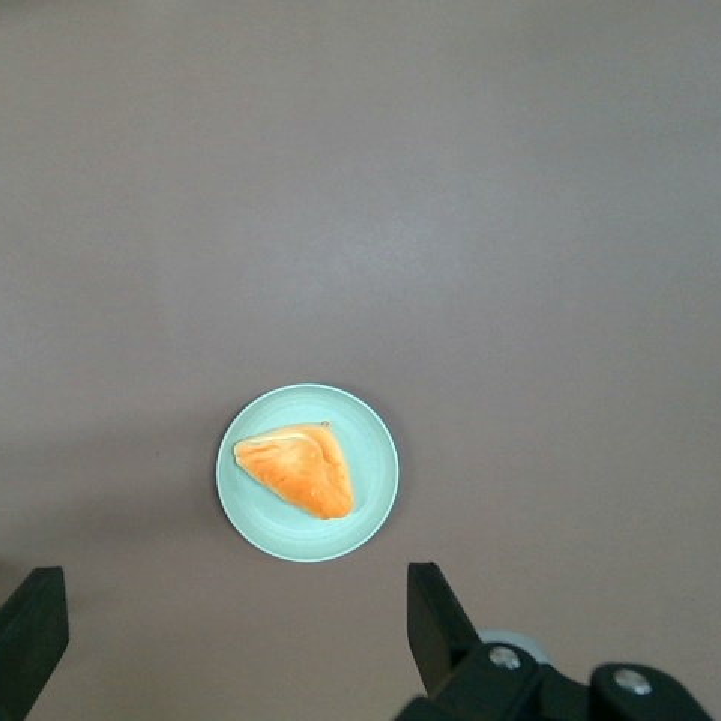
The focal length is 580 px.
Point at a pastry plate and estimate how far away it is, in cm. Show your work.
Location: (307, 473)
Edges: (217, 472), (397, 472)
Apparent size = 397 - 217 = 180 px
True size ≈ 19.8 cm
Distance = focal length * true size / apparent size = 580 * 19.8 / 180 = 63.8 cm
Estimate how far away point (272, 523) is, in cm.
64.6
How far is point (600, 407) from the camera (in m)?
0.648
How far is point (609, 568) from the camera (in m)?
0.659
